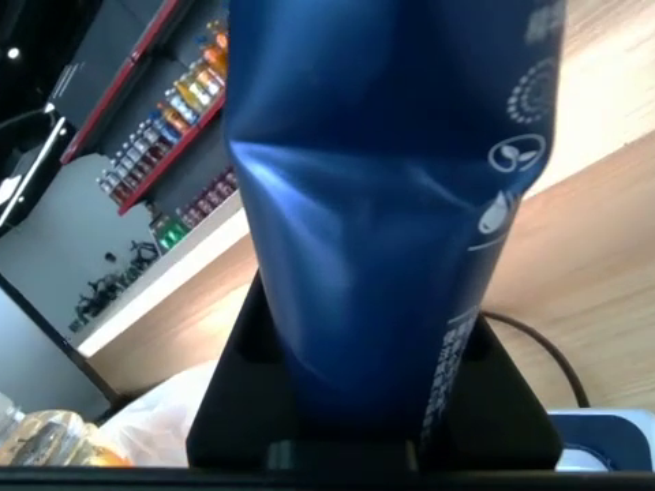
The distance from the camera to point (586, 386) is 24.6cm.
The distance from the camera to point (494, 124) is 4.9cm.
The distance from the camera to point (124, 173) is 231.4cm.
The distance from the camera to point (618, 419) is 15.1cm.
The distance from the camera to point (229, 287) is 56.4cm.
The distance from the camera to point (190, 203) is 248.2cm.
